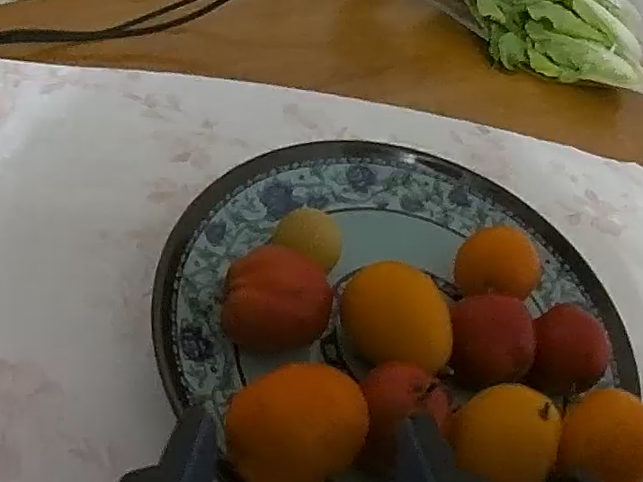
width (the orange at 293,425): 3.5 cm
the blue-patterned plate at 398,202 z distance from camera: 22.7 cm
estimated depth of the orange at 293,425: 11.8 cm
